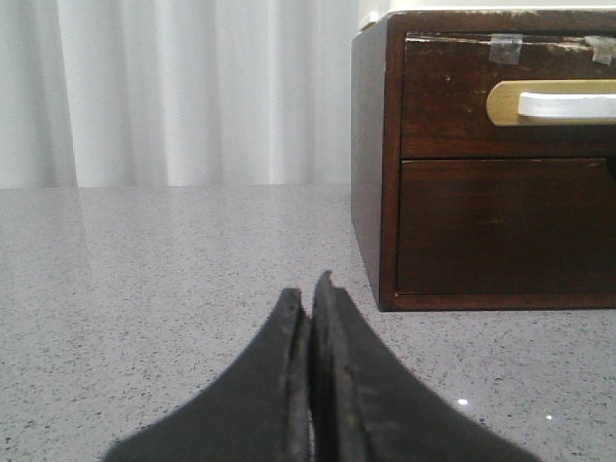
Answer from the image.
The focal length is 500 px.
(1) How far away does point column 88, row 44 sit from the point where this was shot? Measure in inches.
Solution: ~28.5 inches
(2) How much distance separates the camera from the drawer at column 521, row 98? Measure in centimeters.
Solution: ~32.3 centimeters
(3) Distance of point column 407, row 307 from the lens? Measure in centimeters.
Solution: ~37.5 centimeters
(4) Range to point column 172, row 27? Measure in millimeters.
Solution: ~721 millimeters
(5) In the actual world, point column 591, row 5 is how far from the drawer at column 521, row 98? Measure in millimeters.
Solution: ~73 millimeters
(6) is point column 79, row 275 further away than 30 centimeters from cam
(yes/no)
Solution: yes
